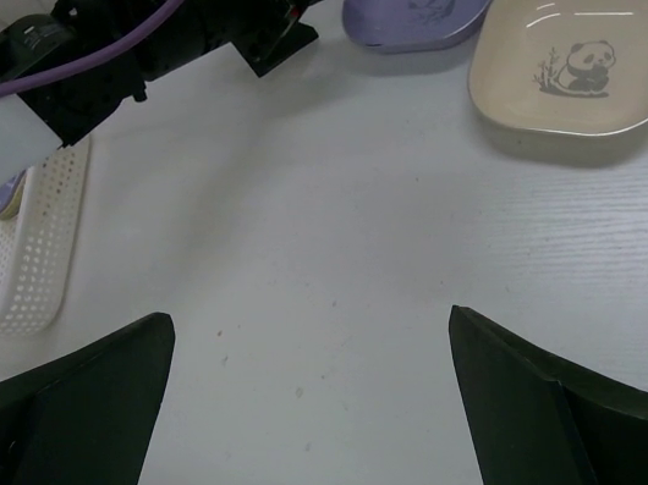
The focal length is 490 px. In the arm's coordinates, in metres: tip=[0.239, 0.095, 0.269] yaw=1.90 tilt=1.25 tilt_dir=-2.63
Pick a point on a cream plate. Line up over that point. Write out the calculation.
Cream plate: at (588, 44)
Spot straight below the gripper: (480, 378)
Error right in the picture: about 0.113 m
Error up in the picture: about 0.247 m
Picture right, in the arm's axes = (cos(yaw), sin(yaw)) = (cos(1.90), sin(1.90)) = (-0.323, 0.946)
Picture up, in the arm's axes = (-sin(yaw), cos(yaw)) = (-0.946, -0.323)
Move = error right * picture right + error up * picture up = 0.113 * (-0.323, 0.946) + 0.247 * (-0.946, -0.323) = (-0.270, 0.027) m
Goal = tip + move = (0.239, 0.095) + (-0.270, 0.027) = (-0.031, 0.122) m
Distance to move = sqrt((-0.270)^2 + 0.027^2) = 0.271 m
Already lined up (within 0.02 m)? 0.271 >= 0.02, so no
